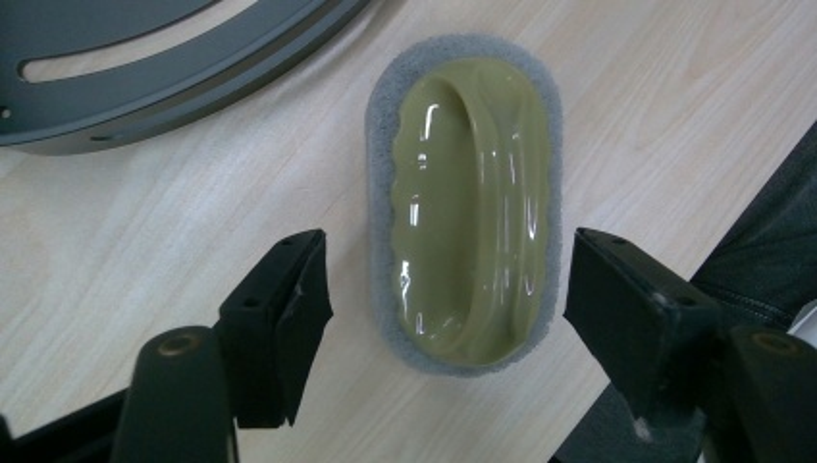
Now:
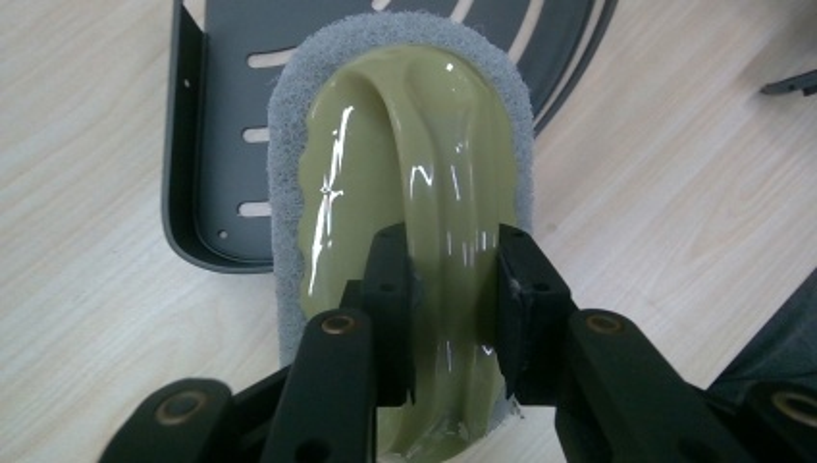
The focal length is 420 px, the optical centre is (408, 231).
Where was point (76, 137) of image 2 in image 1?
out of view
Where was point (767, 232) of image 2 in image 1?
[789, 36]
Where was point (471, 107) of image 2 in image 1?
moved
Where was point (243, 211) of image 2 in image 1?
[29, 74]
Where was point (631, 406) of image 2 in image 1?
on the gripper
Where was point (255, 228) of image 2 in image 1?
[54, 94]
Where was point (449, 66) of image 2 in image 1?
moved
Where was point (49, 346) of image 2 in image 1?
out of view
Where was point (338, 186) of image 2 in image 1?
moved
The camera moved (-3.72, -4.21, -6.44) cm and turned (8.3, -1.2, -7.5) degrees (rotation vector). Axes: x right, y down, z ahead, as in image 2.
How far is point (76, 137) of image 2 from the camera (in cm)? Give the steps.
In image 1: out of view, so can't triangulate
Depth by eye ~ 21.3 cm
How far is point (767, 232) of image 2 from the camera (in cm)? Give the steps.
In image 1: (789, 36)
Lens distortion: small
Without the rotation = (789, 36) rotated by (-8.3, 1.2, 7.5) degrees = (805, 152)
Shift in y = 152 - 232 = -80 px
Pixels from centre = 152 - 231 = -79 px
Depth = (focal length * move down - pixels from centre * move ahead) / shift = (420 * (-4.21) - (-79) * (-6.44)) / (-80) = (-1768.2 - 508.76) / (-80) = -2276.96 / (-80) = 28.5 cm
